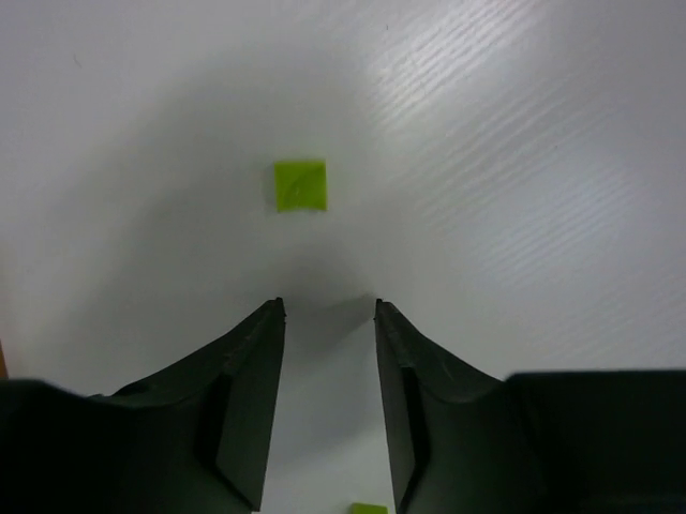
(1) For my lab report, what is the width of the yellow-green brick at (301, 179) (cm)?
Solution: Around 1.7 cm
